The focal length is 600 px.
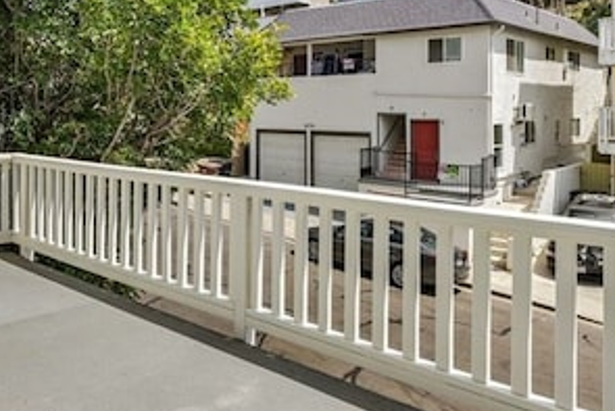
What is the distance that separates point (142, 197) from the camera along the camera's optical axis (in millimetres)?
3772

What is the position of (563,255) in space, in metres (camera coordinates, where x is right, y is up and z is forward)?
(0.90, -0.16, 2.45)

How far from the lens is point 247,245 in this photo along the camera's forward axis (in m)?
3.32

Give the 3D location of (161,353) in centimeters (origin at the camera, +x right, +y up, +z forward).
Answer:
(-75, -74, 309)

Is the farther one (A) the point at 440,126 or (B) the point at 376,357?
(A) the point at 440,126

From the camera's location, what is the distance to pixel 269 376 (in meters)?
2.96

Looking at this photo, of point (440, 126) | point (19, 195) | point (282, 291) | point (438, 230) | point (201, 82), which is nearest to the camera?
point (438, 230)

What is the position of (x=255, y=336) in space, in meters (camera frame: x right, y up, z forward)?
(-0.31, -0.69, 3.38)

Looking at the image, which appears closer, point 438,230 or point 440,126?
point 438,230

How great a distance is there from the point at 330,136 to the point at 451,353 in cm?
1576

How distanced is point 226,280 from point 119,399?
1.16 meters

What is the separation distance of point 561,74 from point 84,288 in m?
18.8

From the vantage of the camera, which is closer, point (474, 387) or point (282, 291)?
point (474, 387)

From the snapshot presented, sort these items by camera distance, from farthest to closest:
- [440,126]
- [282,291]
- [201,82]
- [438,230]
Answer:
[440,126] > [201,82] > [282,291] > [438,230]

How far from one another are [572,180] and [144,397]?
15466 millimetres

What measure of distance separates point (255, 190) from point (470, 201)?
12764 mm

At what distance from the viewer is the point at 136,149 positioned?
5.81m

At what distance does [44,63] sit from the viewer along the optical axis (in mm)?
4995

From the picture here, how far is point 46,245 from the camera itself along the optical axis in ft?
14.7

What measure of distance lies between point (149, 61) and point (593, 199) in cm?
1042

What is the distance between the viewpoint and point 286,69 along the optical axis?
18.9 metres

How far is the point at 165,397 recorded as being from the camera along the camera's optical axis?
2653 mm

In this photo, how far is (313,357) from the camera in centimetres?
430
